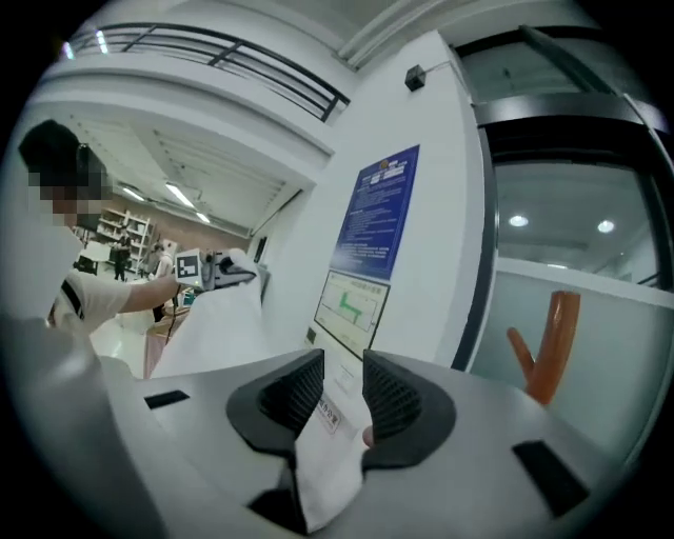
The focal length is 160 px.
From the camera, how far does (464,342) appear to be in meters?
0.243

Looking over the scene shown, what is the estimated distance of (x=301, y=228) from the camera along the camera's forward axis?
111.1 centimetres

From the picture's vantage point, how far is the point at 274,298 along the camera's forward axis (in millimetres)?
1196

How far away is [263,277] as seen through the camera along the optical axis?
1516 mm

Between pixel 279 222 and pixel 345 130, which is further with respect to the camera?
pixel 279 222

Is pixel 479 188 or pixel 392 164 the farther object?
pixel 392 164

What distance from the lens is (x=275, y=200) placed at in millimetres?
2312

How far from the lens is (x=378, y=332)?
14.84 inches

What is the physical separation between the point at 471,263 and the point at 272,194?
2.630m

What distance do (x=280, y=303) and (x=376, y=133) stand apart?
3.815 feet

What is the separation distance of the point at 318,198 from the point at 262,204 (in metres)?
2.308

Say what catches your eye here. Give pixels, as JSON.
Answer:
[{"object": "orange-brown stand", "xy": [548, 347]}]

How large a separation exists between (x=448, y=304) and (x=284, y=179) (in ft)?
4.733

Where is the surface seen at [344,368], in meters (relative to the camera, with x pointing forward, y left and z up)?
(0.422, -0.012, -0.286)

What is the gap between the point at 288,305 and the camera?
90.5 centimetres

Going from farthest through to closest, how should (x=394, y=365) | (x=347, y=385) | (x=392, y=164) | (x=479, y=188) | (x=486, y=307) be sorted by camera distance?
(x=392, y=164), (x=347, y=385), (x=479, y=188), (x=486, y=307), (x=394, y=365)

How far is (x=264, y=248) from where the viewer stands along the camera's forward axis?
244.8cm

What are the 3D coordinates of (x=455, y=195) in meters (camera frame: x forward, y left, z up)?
(0.303, -0.266, 0.177)
